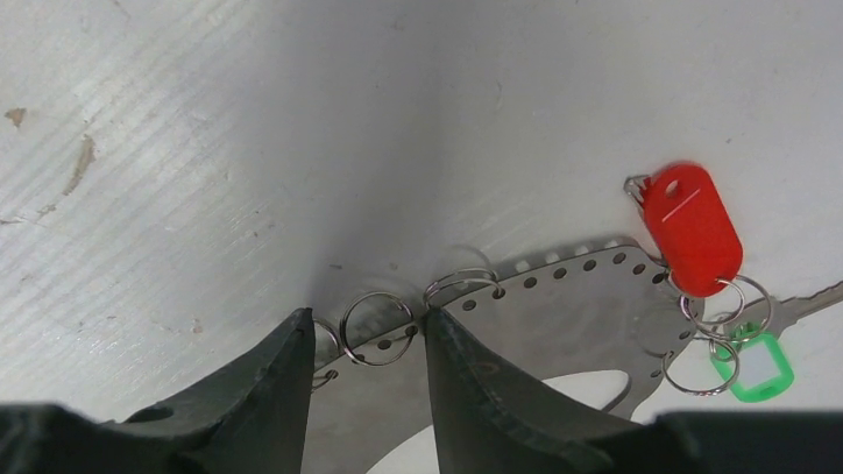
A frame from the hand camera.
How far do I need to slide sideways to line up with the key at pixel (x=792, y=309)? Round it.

Right by 15cm.

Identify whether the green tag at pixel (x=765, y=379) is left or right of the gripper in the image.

Right.

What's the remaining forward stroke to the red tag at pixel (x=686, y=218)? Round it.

2cm.

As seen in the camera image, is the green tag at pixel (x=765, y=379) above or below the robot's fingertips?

Below.

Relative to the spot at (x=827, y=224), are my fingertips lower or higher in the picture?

Lower.

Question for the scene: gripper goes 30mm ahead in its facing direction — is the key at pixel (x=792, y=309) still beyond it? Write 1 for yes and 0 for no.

0

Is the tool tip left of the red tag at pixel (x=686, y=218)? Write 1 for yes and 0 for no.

1

